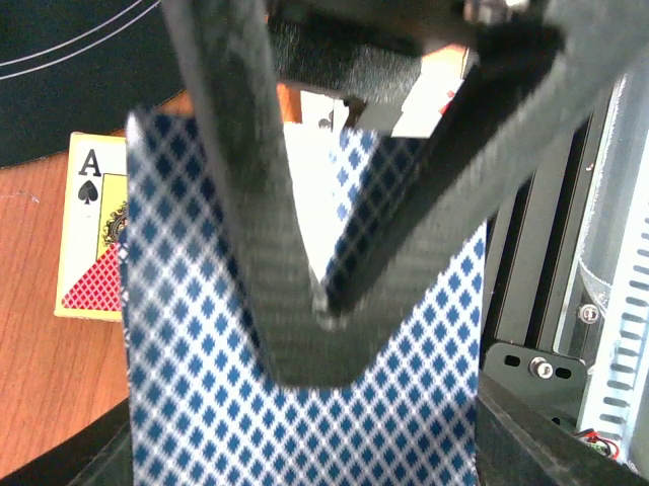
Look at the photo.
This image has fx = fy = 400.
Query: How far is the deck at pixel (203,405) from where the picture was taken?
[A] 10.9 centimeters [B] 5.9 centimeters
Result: [B] 5.9 centimeters
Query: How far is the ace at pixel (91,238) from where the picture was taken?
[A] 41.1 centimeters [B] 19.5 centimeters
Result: [B] 19.5 centimeters
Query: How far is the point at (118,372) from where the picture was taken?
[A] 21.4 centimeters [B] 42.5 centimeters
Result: [A] 21.4 centimeters
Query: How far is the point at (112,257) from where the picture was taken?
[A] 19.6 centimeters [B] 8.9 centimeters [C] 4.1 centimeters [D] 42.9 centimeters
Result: [A] 19.6 centimeters
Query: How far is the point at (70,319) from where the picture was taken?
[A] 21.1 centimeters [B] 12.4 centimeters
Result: [A] 21.1 centimeters
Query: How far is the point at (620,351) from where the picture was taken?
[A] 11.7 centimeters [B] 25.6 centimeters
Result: [B] 25.6 centimeters
